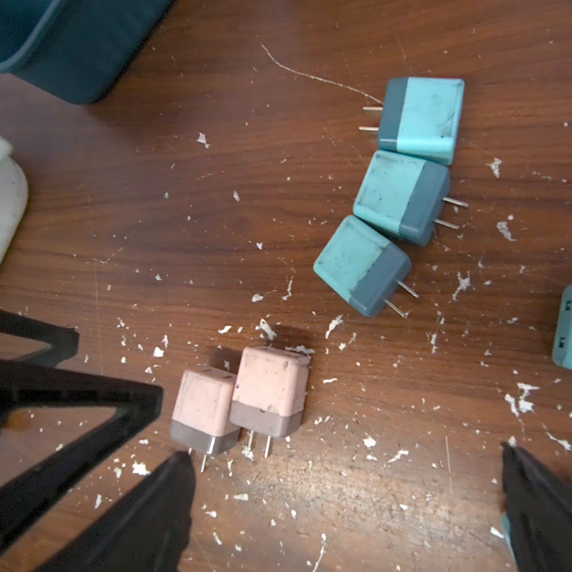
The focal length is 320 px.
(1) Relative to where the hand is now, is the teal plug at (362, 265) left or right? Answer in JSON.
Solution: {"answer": "right"}
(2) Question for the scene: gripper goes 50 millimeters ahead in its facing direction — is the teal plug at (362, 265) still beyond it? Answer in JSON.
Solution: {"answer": true}
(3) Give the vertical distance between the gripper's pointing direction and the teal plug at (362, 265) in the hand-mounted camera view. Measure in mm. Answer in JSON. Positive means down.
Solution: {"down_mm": -15}
